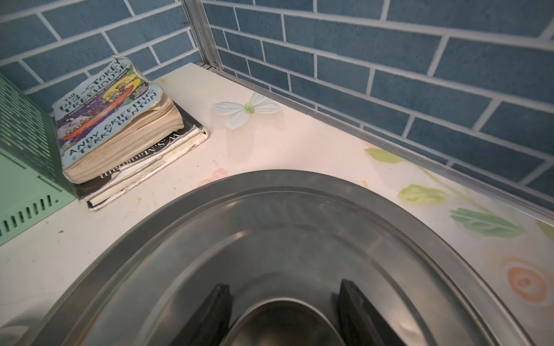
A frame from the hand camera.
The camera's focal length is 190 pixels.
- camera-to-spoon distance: No spoon in this image
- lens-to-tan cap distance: Not in the image
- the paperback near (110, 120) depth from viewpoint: 23.2 centimetres
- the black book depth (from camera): 23.0 centimetres
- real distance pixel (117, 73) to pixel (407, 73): 40.1 centimetres
